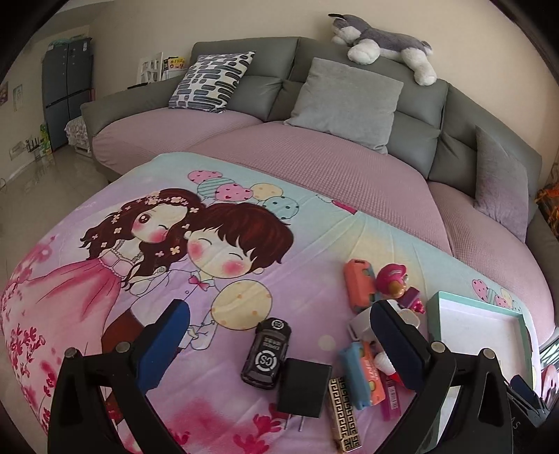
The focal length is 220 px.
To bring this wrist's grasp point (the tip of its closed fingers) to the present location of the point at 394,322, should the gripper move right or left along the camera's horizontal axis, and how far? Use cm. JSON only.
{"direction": "right", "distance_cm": 5.4}

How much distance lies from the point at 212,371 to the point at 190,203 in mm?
248

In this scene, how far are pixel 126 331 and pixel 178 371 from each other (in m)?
0.072

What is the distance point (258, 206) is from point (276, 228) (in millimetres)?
55

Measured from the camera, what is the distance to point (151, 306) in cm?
19.8

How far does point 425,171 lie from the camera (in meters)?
0.744

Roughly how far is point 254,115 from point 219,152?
0.571m

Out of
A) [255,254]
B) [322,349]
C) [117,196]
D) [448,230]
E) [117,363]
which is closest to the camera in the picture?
[117,363]

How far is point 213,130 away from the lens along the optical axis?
0.666 meters

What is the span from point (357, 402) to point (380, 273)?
5.72 inches

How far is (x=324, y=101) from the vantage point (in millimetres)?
662

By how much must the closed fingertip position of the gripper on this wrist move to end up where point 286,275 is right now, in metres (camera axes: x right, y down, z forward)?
(0.010, 0.007, 0.123)

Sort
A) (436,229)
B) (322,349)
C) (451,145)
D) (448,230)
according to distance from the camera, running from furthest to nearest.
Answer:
1. (451,145)
2. (448,230)
3. (436,229)
4. (322,349)

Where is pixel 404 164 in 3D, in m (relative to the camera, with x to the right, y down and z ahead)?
(0.497, -0.301, 0.705)

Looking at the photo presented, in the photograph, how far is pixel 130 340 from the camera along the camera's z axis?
0.537ft

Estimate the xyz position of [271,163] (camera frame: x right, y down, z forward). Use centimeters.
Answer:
(-1.6, -18.1, 48.4)

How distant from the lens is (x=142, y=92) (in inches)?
34.65

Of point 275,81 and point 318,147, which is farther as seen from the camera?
point 275,81

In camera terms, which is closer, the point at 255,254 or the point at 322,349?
the point at 322,349

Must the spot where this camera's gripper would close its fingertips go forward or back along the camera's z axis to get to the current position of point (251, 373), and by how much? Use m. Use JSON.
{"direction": "forward", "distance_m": 0.022}

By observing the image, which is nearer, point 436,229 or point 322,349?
point 322,349

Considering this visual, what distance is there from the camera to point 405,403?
14.9 cm

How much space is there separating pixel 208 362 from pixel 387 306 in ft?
0.538

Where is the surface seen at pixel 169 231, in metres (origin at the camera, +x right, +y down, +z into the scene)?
(-0.151, -0.013, 0.271)

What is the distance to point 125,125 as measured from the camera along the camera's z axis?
70.1cm

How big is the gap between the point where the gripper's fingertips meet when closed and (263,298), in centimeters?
10.5

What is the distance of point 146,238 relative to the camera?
257 mm
